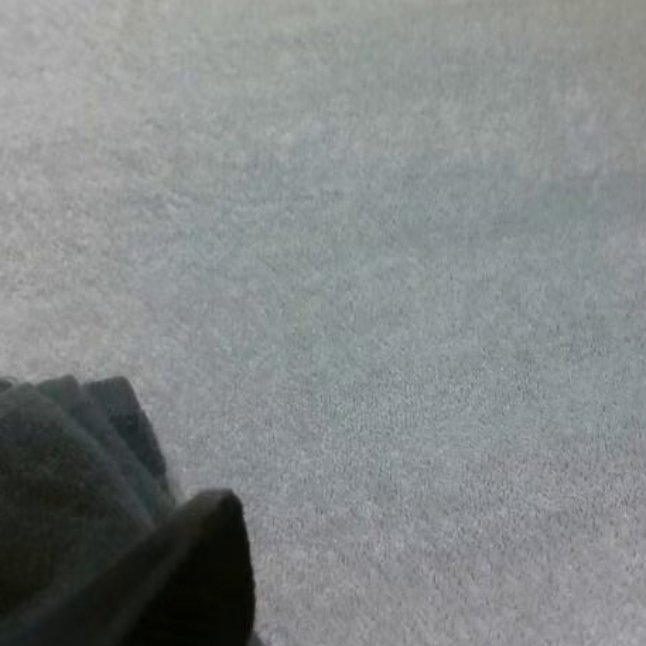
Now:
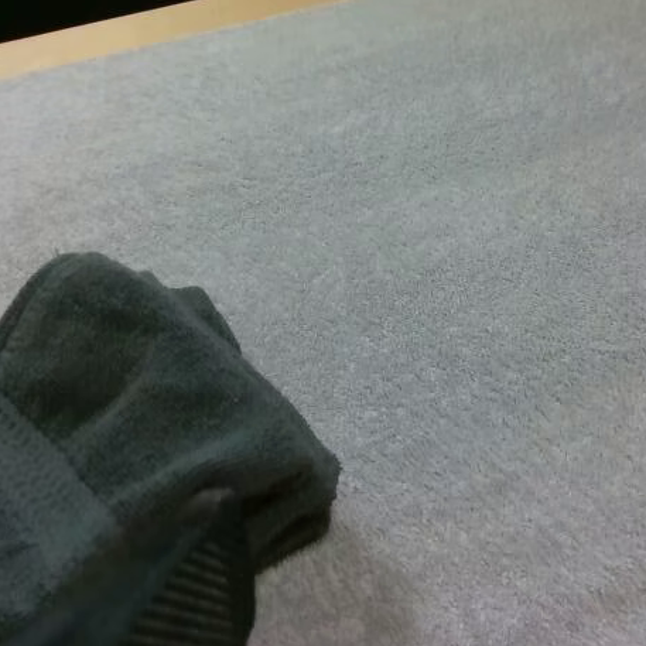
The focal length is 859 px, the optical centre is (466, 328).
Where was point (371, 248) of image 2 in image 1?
[315, 325]
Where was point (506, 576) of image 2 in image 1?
out of view
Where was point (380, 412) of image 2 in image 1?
[311, 553]
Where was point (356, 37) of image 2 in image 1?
out of view
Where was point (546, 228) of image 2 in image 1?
[501, 333]
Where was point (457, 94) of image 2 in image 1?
[427, 115]
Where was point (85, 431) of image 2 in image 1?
[3, 621]
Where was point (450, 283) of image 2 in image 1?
[396, 391]
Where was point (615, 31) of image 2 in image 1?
[603, 64]
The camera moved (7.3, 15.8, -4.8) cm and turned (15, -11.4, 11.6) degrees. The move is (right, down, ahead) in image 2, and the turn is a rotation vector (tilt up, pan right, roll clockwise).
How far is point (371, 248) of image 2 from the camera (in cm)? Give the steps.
Same point in image 1: (315, 325)
Lens distortion: small
Corrected for the turn = (315, 325) rotated by (-15, 11.4, -11.6) degrees = (511, 567)
Parallax in y = 567 − 248 = 319 px
Pixels from centre = 567 − 328 = 239 px
Depth = (focal length × move down − pixels from centre × move ahead) / parallax = (859 × 15.8 − 239 × (-4.8)) / 319 = (13572.2 − (-1147.2)) / 319 = 14719.4 / 319 = 46.1 cm
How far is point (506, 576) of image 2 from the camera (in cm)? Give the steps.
Same point in image 1: out of view, so can't triangulate
Depth by eye ≈ 32.7 cm
